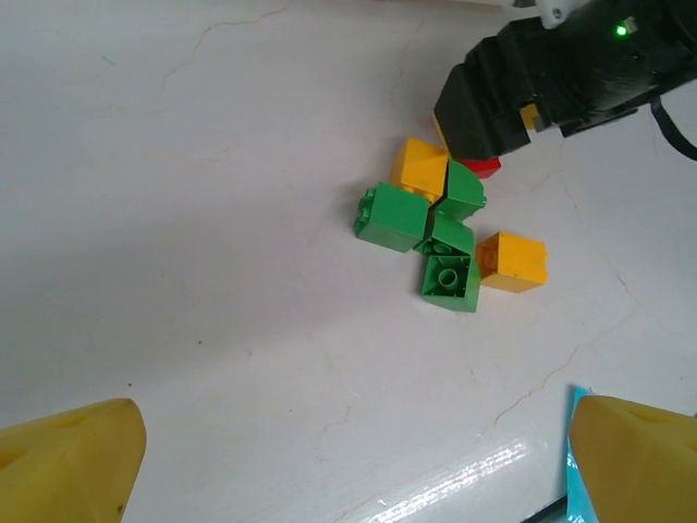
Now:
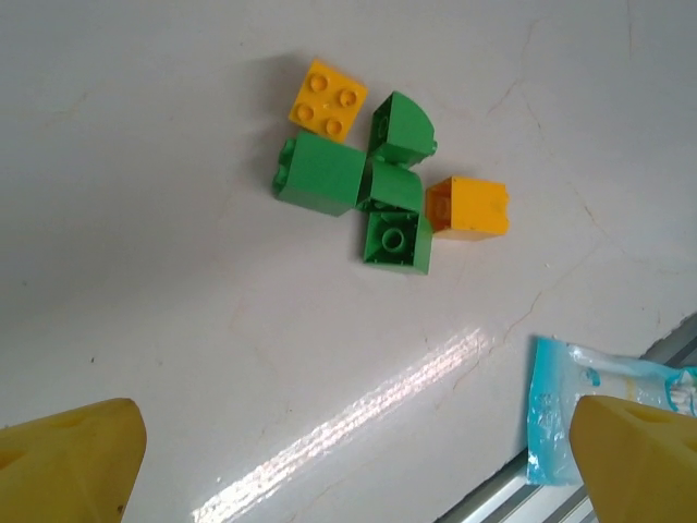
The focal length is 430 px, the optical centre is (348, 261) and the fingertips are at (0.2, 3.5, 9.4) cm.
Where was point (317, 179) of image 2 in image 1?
[392, 218]
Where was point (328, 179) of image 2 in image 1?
[400, 219]
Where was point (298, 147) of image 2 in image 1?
[378, 195]
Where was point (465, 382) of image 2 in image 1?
[506, 418]
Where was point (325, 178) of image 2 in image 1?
[398, 218]
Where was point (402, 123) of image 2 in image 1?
[458, 182]
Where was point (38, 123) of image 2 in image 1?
[191, 164]
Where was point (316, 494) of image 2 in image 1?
[364, 498]
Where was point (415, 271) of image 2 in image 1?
[464, 311]
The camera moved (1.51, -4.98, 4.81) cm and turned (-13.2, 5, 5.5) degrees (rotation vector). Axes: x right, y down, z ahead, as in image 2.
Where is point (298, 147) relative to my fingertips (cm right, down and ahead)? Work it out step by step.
Same point in image 1: (378, 195)
Lens distortion: small
Corrected for the turn = (378, 195) rotated by (13.2, -5, -5.5) degrees = (329, 87)
Disparity in y = 87 - 147 = -60 px
Pixels from centre = 87 - 261 = -174 px
Depth = (focal length × move down - pixels from centre × move ahead) / disparity = (430 × (-4.98) - (-174) × 4.81) / (-60) = (-2141.4 - (-836.94)) / (-60) = -1304.46 / (-60) = 21.7 cm
Right of the camera = (x - centre x) × depth / focal length = (298 - 348) × 21.7 / 430 = -2.5 cm
Down from the camera = (y - centre y) × depth / focal length = (147 - 261) × 21.7 / 430 = -5.8 cm
From the fingertips = (right, down, depth) - fingertips = (-2.5, -5.8, 21.7) - (0.2, 3.5, 9.4) = (-2.7, -9.3, 12.3) cm
Between the fingers? no
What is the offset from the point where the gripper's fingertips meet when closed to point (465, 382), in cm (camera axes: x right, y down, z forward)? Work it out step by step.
Same point in image 1: (506, 418)
Lens distortion: small
Corrected for the turn = (506, 418) rotated by (13.2, -5, -5.5) degrees = (466, 297)
Disparity in y = 297 - 382 = -85 px
Pixels from centre = 297 - 261 = 36 px
Depth = (focal length × move down - pixels from centre × move ahead) / disparity = (430 × (-4.98) - 36 × 4.81) / (-85) = (-2141.4 - 173.16) / (-85) = -2314.56 / (-85) = 27.2 cm
Right of the camera = (x - centre x) × depth / focal length = (465 - 348) × 27.2 / 430 = 7.4 cm
Down from the camera = (y - centre y) × depth / focal length = (382 - 261) × 27.2 / 430 = 7.7 cm
From the fingertips = (right, down, depth) - fingertips = (7.4, 7.7, 27.2) - (0.2, 3.5, 9.4) = (7.2, 4.2, 17.8) cm
Between the fingers? no
